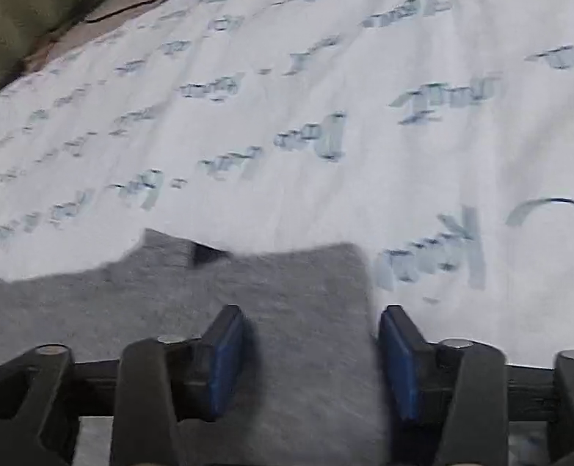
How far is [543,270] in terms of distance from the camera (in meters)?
0.13

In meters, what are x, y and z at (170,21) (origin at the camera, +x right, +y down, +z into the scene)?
(-0.091, -0.161, 0.392)

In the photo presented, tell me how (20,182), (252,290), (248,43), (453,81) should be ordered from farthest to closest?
(20,182), (248,43), (453,81), (252,290)

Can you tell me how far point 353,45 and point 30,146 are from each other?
29.6 cm

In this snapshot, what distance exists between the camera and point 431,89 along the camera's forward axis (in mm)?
194

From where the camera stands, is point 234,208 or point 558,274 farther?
point 234,208

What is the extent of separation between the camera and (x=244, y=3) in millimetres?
340

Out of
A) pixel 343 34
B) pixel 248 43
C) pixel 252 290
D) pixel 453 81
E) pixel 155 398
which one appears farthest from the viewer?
pixel 248 43

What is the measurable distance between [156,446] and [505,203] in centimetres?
12.3

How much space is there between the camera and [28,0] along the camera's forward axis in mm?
784

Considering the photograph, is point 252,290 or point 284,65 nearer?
point 252,290

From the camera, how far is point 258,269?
167 mm

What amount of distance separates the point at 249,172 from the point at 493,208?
0.360 ft

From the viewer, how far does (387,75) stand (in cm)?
21.4

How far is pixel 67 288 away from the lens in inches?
9.15

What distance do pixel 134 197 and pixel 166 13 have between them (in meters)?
0.21

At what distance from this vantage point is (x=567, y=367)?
8.3 centimetres

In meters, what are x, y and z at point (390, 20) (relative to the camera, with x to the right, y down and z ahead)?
(0.048, -0.098, 0.235)

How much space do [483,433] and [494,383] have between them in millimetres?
16

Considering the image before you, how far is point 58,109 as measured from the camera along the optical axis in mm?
416

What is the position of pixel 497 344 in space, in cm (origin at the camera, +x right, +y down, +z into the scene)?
(5.3, 2.9, 13.1)
